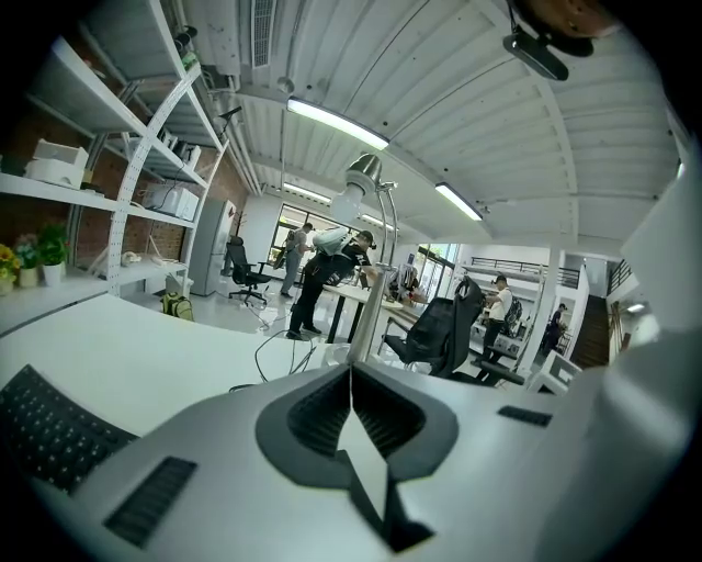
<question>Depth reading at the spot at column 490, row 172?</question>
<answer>5.7 ft</answer>
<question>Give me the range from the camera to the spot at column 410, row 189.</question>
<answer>10.0 ft</answer>
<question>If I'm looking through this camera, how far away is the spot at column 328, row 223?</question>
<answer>15.3 ft</answer>
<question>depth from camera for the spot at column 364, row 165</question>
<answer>0.8 ft</answer>
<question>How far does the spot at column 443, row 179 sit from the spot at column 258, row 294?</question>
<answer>12.6 ft</answer>
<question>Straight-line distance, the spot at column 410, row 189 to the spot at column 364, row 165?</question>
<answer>11.5 ft</answer>
